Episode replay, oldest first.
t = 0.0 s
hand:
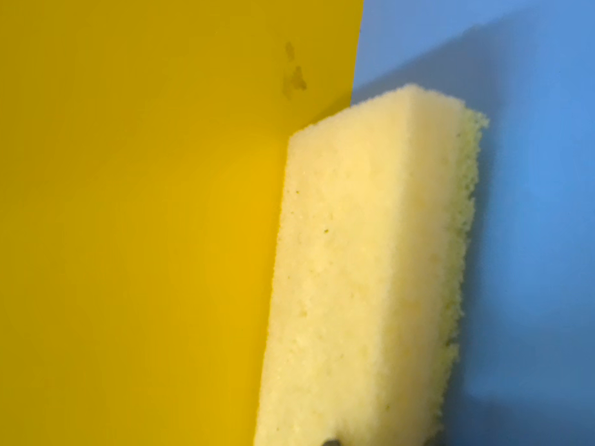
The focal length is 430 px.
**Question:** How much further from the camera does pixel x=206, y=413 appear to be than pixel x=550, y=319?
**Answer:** 7cm

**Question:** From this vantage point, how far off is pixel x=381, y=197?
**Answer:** 9cm

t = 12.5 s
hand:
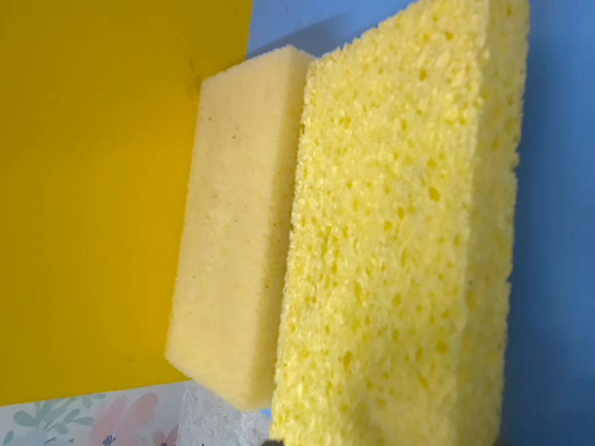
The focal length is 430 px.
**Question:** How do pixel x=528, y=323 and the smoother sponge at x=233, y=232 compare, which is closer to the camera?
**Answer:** pixel x=528, y=323

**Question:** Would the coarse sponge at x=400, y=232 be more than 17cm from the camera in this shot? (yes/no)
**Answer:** no

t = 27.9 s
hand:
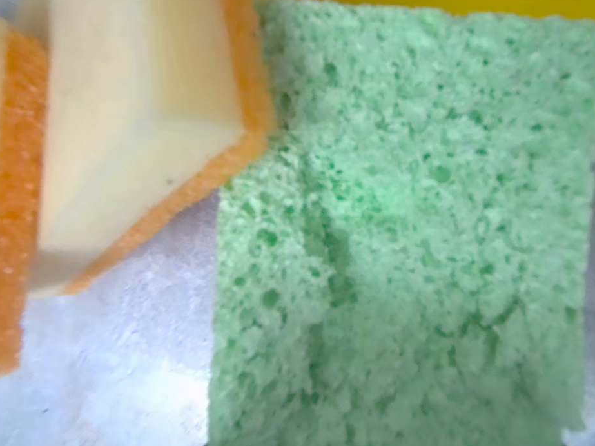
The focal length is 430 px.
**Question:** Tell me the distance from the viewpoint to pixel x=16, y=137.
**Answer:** 11cm

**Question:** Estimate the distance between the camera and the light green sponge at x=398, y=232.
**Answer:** 8cm

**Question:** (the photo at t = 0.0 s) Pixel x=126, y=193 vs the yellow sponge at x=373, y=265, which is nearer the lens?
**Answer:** the yellow sponge at x=373, y=265

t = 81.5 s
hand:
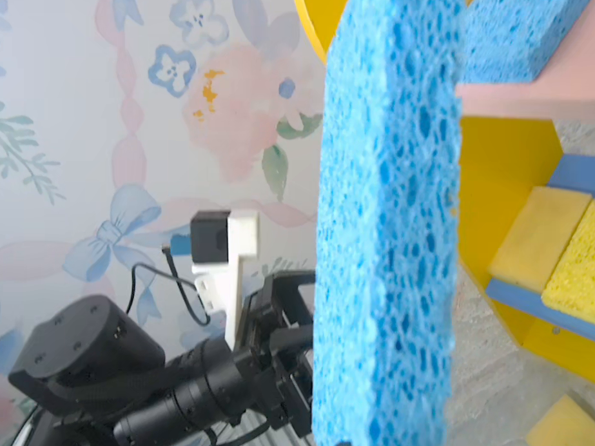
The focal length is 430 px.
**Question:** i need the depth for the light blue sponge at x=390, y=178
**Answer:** 7cm

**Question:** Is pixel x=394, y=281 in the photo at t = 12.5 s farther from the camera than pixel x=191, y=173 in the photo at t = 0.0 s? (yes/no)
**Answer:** no

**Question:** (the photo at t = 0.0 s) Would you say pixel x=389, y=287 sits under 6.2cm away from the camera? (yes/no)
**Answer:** no

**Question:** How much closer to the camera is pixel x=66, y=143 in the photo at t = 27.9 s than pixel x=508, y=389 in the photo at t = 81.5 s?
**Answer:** 42cm

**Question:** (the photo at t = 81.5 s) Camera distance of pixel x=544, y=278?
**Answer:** 39cm

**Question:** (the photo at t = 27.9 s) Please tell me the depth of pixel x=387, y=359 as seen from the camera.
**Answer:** 8cm

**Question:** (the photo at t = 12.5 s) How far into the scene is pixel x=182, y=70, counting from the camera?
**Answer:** 20cm

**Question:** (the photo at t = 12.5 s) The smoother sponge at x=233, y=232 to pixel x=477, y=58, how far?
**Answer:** 11cm

